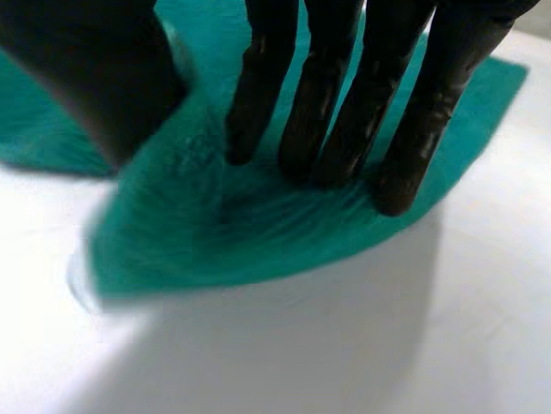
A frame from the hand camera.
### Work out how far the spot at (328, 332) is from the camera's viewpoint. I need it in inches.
4.1 inches.

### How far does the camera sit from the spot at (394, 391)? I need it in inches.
3.7 inches.

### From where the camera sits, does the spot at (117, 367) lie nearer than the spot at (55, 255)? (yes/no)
Yes.

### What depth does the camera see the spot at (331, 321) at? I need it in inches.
4.2 inches.

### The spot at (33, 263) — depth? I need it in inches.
4.2 inches.

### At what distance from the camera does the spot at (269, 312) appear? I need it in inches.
4.1 inches.

